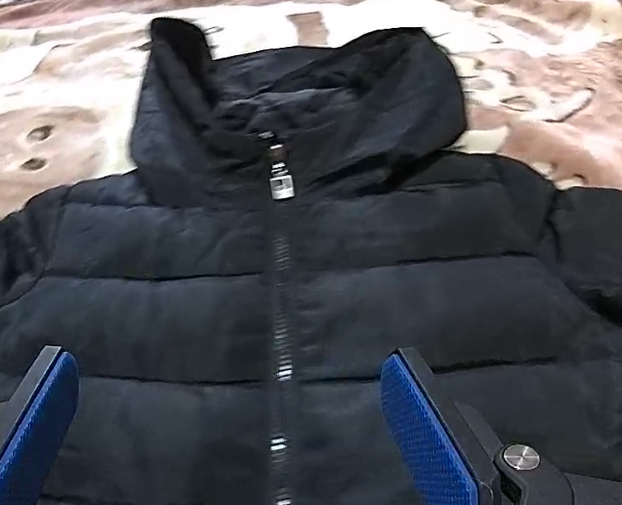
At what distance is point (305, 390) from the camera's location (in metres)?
0.260

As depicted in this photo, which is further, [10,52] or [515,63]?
[10,52]

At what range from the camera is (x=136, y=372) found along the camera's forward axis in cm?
26.0

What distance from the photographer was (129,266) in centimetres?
31.7

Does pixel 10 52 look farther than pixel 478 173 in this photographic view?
Yes

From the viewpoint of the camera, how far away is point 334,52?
45.3cm

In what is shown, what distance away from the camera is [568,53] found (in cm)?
67.8

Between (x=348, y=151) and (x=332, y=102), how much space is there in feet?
0.222

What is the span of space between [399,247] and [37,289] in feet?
0.783

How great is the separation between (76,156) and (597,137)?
55.8 cm

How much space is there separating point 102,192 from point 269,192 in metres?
0.135

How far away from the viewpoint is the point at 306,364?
272 millimetres

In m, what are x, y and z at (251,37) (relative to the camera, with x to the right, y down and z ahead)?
(-0.085, -0.335, 0.740)

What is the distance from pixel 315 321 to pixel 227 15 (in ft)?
2.421

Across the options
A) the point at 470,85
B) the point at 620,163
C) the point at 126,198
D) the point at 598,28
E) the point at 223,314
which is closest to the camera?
the point at 223,314

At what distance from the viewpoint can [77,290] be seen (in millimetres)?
299

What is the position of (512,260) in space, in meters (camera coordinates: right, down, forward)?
(0.133, 0.006, 0.317)

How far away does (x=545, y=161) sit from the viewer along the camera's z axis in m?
0.453

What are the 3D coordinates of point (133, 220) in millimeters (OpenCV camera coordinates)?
(-126, -22, 346)

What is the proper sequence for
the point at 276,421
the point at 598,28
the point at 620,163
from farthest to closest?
the point at 598,28 > the point at 620,163 > the point at 276,421

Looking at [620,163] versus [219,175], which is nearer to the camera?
[219,175]

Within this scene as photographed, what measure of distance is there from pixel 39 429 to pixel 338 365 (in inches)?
7.83

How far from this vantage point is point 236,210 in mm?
354
